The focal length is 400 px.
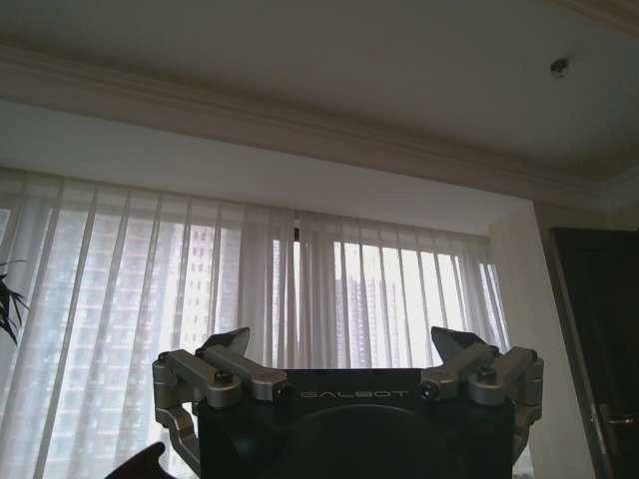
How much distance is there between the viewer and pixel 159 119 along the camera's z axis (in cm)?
181.7

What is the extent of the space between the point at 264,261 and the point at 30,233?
4.539 feet

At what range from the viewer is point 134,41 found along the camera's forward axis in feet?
5.369

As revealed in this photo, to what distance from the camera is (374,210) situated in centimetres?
277.2

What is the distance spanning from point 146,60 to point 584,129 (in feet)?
7.716

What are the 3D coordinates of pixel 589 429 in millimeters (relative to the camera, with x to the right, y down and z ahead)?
(1412, 983, 2064)

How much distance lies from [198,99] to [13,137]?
0.925 meters

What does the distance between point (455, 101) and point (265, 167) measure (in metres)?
1.056

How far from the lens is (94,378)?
6.971 feet

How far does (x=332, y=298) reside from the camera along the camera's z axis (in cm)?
282.9

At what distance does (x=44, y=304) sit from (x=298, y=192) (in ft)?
5.172

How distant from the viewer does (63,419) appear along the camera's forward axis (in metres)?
2.018

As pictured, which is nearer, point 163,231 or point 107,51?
point 107,51

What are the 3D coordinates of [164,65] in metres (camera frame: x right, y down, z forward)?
(-0.712, -0.807, 1.768)

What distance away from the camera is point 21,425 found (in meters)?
1.957

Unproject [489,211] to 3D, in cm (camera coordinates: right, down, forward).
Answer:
(116.0, -22.7, 271.8)

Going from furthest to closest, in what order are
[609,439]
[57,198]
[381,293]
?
[381,293], [57,198], [609,439]

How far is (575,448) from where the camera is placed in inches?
84.02

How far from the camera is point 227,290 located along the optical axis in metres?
2.552

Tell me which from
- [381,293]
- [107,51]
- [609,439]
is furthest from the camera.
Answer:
[381,293]

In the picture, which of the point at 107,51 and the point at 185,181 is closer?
the point at 107,51

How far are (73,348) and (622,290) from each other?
3137mm

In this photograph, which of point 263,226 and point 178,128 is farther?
point 263,226
